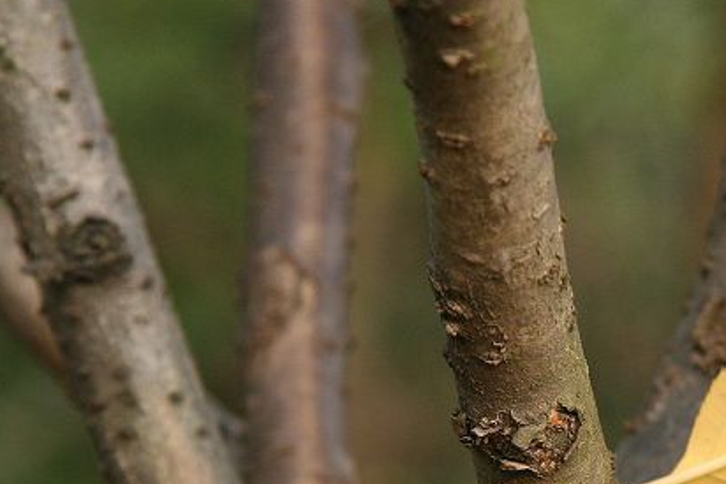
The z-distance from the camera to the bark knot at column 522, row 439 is 342 mm.
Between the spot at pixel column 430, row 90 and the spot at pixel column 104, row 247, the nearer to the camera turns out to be the spot at pixel column 430, row 90.
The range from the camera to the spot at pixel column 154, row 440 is 467 mm.
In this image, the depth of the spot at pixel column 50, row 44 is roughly 457 mm.
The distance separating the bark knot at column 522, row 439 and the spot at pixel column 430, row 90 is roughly 58 mm.
